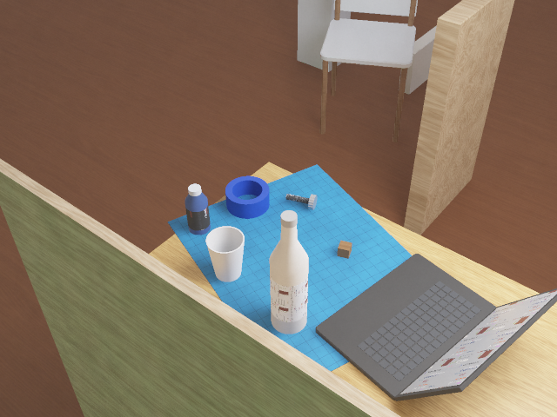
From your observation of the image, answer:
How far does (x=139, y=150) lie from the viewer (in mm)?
3330

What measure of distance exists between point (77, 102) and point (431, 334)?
2.891 metres

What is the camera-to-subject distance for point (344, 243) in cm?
151.2

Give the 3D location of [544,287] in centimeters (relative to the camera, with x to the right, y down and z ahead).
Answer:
(107.0, 32.0, 261.4)

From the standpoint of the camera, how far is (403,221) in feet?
9.552

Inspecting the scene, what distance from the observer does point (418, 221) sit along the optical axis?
2.803 m

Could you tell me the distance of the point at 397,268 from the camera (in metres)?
1.472

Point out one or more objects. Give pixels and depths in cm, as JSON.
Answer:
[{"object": "block", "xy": [344, 249], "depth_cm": 149.8}, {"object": "bottle", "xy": [289, 279], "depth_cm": 124.0}]

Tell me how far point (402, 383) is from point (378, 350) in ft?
0.281

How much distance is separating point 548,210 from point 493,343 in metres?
2.005

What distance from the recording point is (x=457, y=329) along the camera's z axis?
1.342 meters

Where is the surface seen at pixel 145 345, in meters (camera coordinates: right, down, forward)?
(-0.217, 0.224, 1.063)

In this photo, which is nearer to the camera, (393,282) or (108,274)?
(108,274)

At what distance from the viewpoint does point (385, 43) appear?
3195mm

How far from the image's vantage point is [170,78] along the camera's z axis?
3.860 m

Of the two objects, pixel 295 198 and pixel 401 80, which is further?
pixel 401 80

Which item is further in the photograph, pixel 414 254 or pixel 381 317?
pixel 414 254

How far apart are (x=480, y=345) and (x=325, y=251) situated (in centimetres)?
45.3
